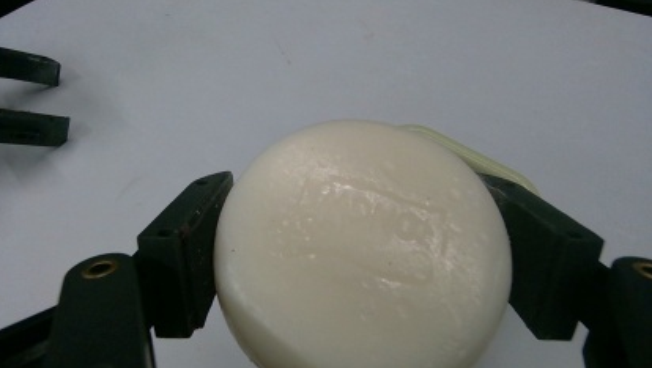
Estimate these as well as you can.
The depth of the surface at (107, 54) exceeds that of the surface at (651, 147) by five inches.
